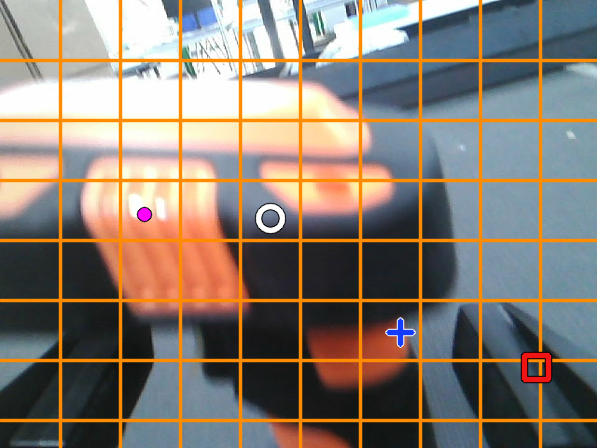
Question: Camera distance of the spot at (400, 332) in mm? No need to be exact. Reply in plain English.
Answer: The distance between the lens and the spot at (400, 332) is 100 mm.

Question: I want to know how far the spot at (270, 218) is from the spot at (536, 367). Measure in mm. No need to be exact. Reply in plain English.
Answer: The vector from the spot at (270, 218) to the spot at (536, 367) has a length of 59 mm.

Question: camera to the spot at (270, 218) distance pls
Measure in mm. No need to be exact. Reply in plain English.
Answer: The distance between the lens and the spot at (270, 218) is 81 mm.

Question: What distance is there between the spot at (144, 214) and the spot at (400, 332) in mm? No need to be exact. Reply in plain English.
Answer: The spot at (400, 332) lies at a distance from the spot at (144, 214) of about 58 mm.

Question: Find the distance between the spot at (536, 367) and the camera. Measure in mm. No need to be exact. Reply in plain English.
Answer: Relative to the camera, the spot at (536, 367) sits at a depth of 90 mm.

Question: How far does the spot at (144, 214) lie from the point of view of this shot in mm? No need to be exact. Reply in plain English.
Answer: The distance between the lens and the spot at (144, 214) is 81 mm.

